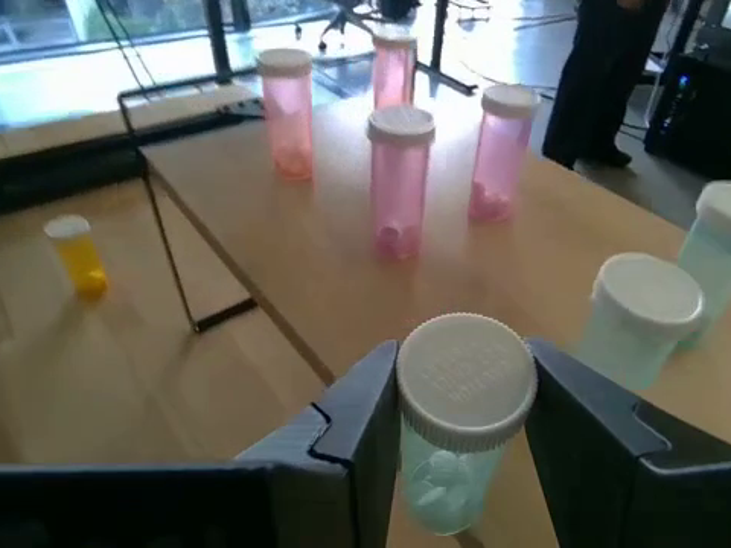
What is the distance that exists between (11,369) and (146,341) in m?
0.084

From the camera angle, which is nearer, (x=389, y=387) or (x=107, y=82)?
(x=389, y=387)

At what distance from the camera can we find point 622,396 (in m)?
0.073

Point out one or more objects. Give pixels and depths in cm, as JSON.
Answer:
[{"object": "white cap", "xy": [465, 373], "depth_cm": 8.7}, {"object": "pale teal bottle", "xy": [446, 455], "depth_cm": 8.8}]

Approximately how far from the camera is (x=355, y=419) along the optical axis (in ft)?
0.228

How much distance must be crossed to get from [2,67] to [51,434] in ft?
11.537

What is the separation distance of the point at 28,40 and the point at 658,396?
399.0 cm

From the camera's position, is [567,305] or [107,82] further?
[107,82]

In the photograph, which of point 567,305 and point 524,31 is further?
point 524,31

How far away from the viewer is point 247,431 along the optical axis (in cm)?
32.4

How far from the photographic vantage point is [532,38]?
374.8 centimetres

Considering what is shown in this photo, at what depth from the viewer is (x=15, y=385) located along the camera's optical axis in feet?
1.149

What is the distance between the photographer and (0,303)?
408 millimetres

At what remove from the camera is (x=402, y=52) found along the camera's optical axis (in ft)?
0.907

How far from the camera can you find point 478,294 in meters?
0.207

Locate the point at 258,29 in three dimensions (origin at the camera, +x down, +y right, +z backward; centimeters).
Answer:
(-174.8, -75.7, -362.1)

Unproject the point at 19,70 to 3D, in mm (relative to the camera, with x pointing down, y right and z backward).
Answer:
(-1157, -1958, -3020)
